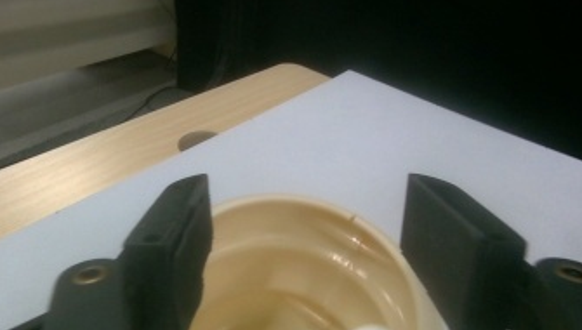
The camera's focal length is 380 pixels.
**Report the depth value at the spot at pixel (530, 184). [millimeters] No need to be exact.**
About 352 millimeters

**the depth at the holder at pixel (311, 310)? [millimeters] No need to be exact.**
About 184 millimeters

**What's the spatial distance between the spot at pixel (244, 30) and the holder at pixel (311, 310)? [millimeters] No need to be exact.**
About 1200 millimeters

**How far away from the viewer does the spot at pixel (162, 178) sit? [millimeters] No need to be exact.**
About 290 millimeters

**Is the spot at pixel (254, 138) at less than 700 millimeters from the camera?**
Yes

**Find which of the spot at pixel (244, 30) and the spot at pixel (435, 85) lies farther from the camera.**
The spot at pixel (244, 30)

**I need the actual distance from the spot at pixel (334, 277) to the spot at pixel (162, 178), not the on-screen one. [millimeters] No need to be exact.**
About 176 millimeters

